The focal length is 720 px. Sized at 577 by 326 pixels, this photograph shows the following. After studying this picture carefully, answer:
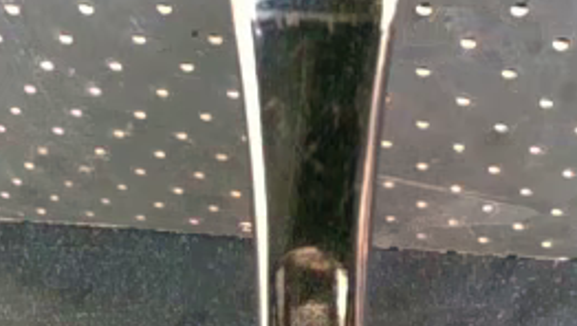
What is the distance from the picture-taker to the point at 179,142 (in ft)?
0.91

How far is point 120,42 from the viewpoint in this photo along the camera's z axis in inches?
9.26

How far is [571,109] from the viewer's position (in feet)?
0.74

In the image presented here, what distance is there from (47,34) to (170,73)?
42 mm

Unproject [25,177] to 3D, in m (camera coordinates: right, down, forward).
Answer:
(-0.118, 0.007, 0.321)

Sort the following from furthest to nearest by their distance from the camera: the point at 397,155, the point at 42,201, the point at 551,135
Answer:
the point at 42,201 → the point at 397,155 → the point at 551,135

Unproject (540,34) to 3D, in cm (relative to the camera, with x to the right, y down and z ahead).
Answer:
(7.2, -3.6, 20.4)

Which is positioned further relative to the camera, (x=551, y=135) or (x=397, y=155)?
(x=397, y=155)

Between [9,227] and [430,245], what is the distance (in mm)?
208

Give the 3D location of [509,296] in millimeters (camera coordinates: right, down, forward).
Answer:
(94, 57, 301)

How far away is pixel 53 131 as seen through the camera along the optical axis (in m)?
0.28

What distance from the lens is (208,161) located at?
0.29 m

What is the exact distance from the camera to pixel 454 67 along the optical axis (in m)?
0.22

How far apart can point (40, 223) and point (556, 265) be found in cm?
24.5

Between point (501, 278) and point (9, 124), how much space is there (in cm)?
21.4

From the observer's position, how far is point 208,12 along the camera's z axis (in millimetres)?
217

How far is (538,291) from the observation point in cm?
30.0

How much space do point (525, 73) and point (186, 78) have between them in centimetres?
11.0

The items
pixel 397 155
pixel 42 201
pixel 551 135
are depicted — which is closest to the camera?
pixel 551 135

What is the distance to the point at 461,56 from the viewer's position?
21.6cm

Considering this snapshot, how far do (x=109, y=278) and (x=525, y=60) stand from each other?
21.5 cm
